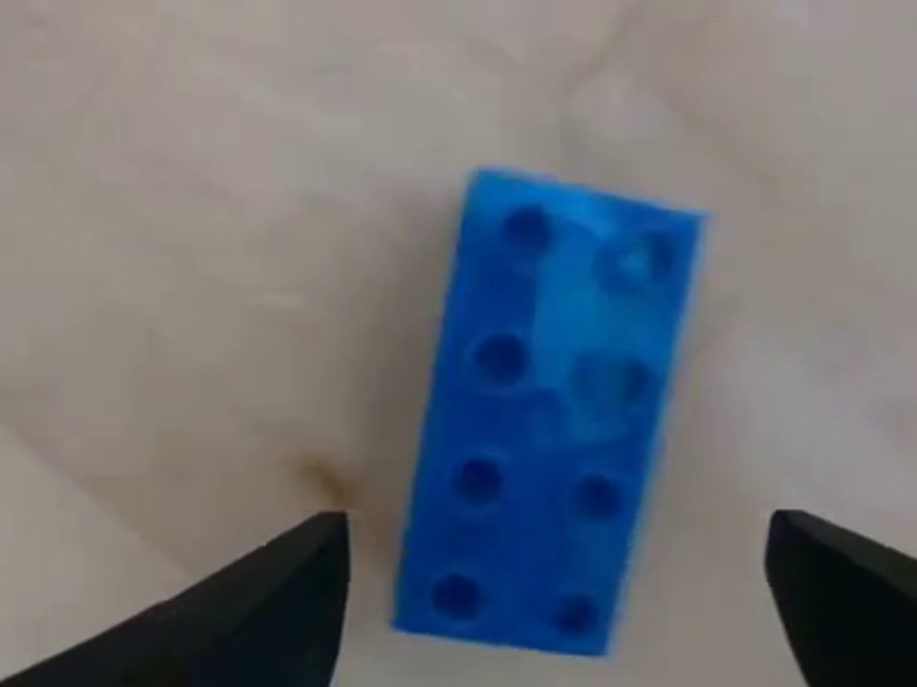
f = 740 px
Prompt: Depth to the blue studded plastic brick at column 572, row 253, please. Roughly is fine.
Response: About 4 in.

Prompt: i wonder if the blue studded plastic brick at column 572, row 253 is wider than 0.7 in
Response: Yes.

